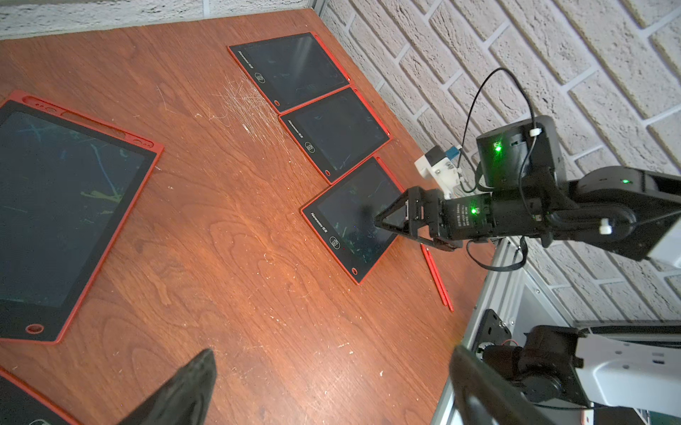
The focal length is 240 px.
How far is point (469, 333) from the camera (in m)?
0.438
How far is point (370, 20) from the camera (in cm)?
52.3
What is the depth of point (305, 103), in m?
0.446
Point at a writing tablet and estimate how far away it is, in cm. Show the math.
Position in the image: (339, 214)
Edges: (337, 182), (387, 248)
Apparent span = √((387 − 337)² + (248 − 182)²) = 83 px
True span ≈ 13.8 cm
Depth = focal length × true span / apparent span = 240 × 13.8 / 83 = 39.9 cm
